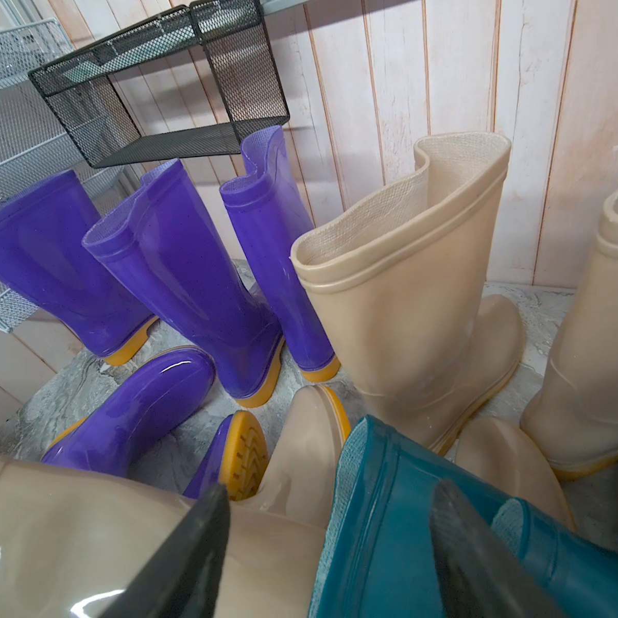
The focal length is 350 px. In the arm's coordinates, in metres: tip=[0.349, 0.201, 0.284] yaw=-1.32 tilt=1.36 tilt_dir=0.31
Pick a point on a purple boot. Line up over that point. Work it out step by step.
Purple boot: pixel (261, 196)
Going straight down, the gripper lands at: (393, 604)
Offset right in the image ≈ -0.064 m
Offset up in the image ≈ 0.234 m
Image right, in the arm's axes = (cos(yaw), sin(yaw)) = (cos(-1.32), sin(-1.32)) = (0.248, -0.969)
Image up, in the arm's axes = (-sin(yaw), cos(yaw)) = (0.969, 0.248)
Move = offset right · image right + offset up · image up = -0.064 · (0.248, -0.969) + 0.234 · (0.969, 0.248) = (0.211, 0.120) m
Target = tip + move = (0.349, 0.201) + (0.211, 0.120) = (0.560, 0.321) m
Length of the move = √(0.211² + 0.120²) = 0.243 m
Already lined up (within 0.02 m)? 0.243 ≥ 0.02, so no
